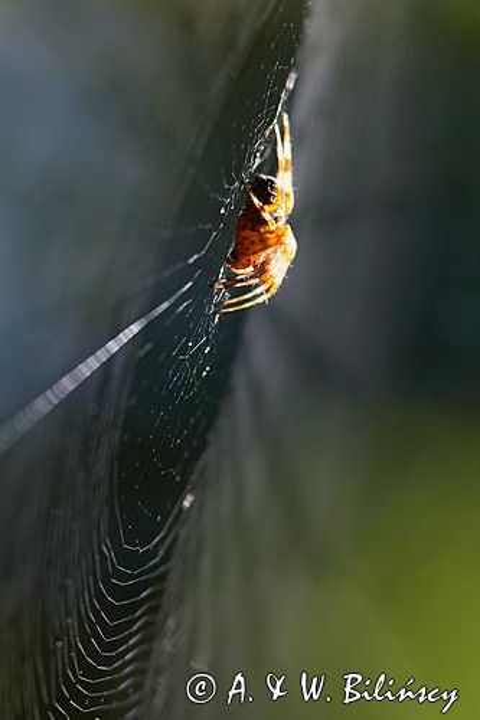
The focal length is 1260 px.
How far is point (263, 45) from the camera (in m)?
0.115
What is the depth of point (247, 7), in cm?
11.3
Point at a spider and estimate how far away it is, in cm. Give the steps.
Location: (263, 234)
Edge pixels: (242, 308), (286, 113)
Apparent size = √((286 − 242)² + (308 − 113)²) = 200 px
Real size ≈ 2.0 cm
Distance from the camera = focal length × real size / apparent size = 1260 × 2.0 / 200 = 12.6 cm
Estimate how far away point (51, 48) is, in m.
0.106
